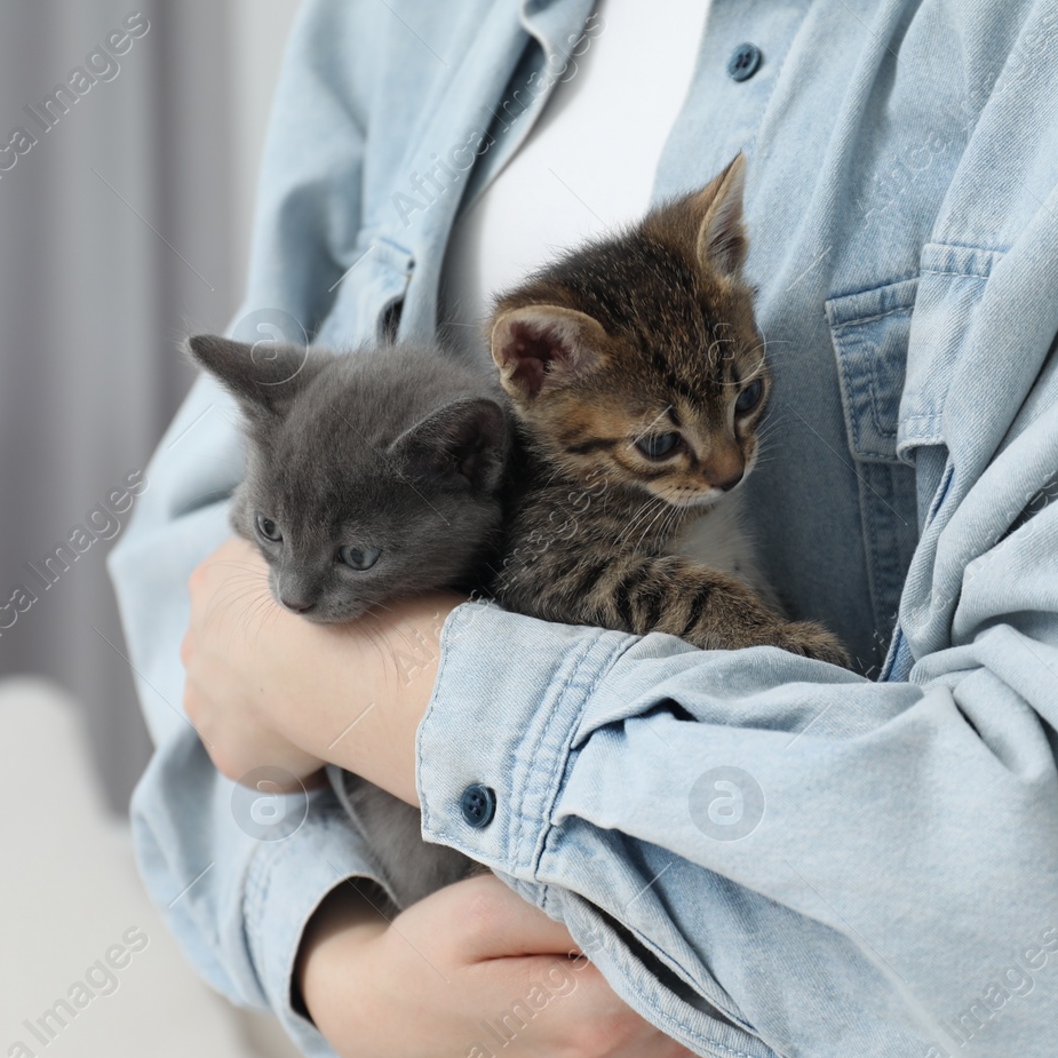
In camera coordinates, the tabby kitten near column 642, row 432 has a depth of 558 mm.
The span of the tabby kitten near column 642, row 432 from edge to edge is 91 mm.
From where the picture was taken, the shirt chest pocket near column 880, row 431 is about 483 mm away.
